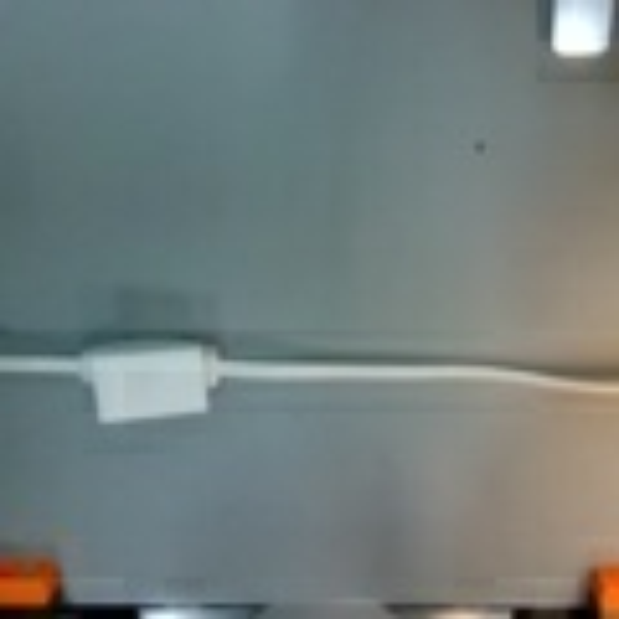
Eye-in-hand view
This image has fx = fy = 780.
Compute the depth of the spot at (23,492) in camera coordinates. I need it in millimeters. No need to be exact. Format: JSON Answer: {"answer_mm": 370}
How far from the camera would you say the inline switch at (147,379) is, in millimeters? No need to be exact. Format: JSON Answer: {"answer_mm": 321}
Which is farther from the spot the photo was taken from, the spot at (214,508) or the spot at (147,167)? Format: JSON Answer: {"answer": "spot at (214,508)"}
depth check: the spot at (265,528) beyond the spot at (441,54)? Format: JSON Answer: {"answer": true}
